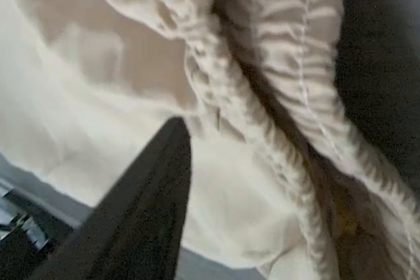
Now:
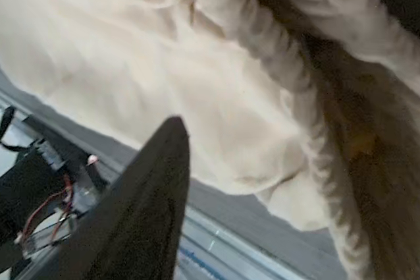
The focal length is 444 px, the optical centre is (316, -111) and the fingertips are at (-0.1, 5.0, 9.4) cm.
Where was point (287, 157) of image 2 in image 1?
[286, 232]
